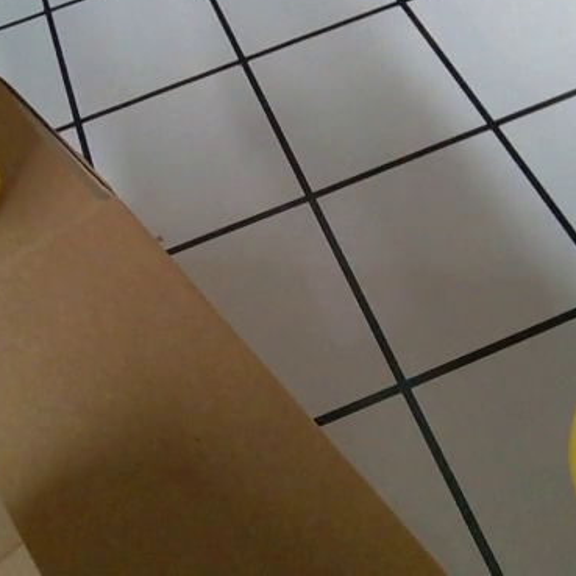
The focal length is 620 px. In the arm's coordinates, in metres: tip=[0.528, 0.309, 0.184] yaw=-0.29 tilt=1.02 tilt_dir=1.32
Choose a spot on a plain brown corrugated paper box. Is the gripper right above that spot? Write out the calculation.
Plain brown corrugated paper box: at (147, 450)
Where the gripper would land: (273, 446)
Offset right in the image ≈ -0.022 m
Offset up in the image ≈ 0.001 m
Image right, in the arm's axes = (cos(yaw), sin(yaw)) = (cos(-0.29), sin(-0.29)) = (0.958, -0.286)
Image up, in the arm's axes = (-sin(yaw), cos(yaw)) = (0.286, 0.958)
Move = offset right × image right + offset up × image up = -0.022 × (0.958, -0.286) + 0.001 × (0.286, 0.958) = (-0.021, 0.007) m
New position = tip + move = (0.528, 0.309) + (-0.021, 0.007) = (0.507, 0.316) m
Distance to move = √((-0.021)² + 0.007²) = 0.022 m
Lined up (within 0.02 m)? 0.022 ≥ 0.02, so no
